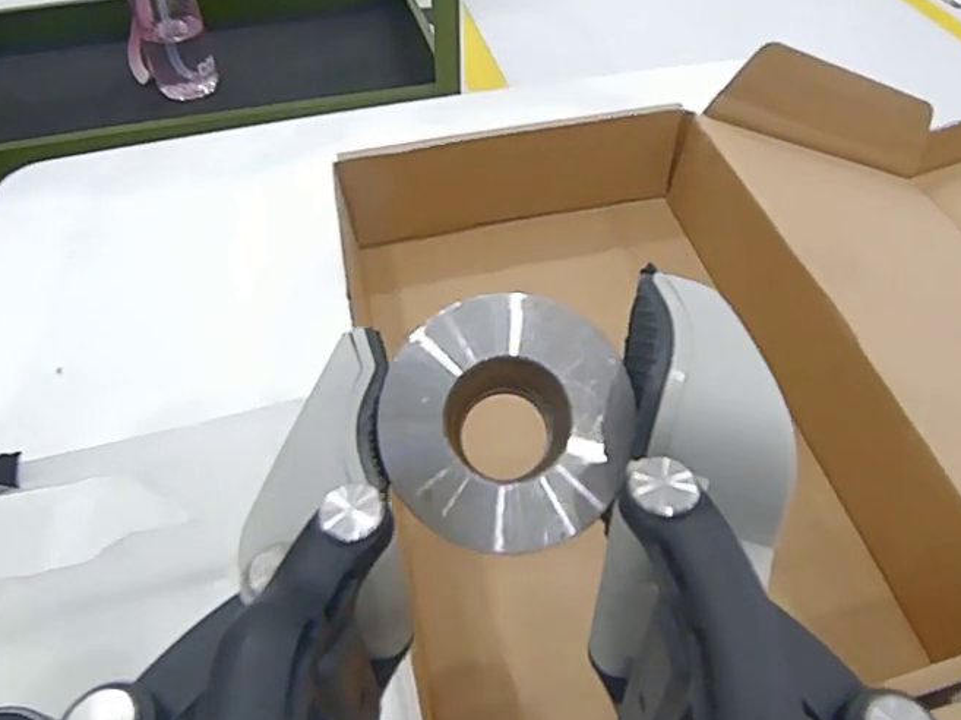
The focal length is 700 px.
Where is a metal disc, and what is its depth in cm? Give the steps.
Pixel: (441, 496)
Edges: (479, 552), (528, 296)
Apparent size = √((528 − 479)² + (552 − 296)²) = 261 px
Physical size ≈ 4.1 cm
Distance = focal length × physical size ÷ apparent size = 700 × 4.1 ÷ 261 = 11.0 cm
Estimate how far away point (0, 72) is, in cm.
88.9
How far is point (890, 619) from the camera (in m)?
0.29
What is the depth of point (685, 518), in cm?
8.5
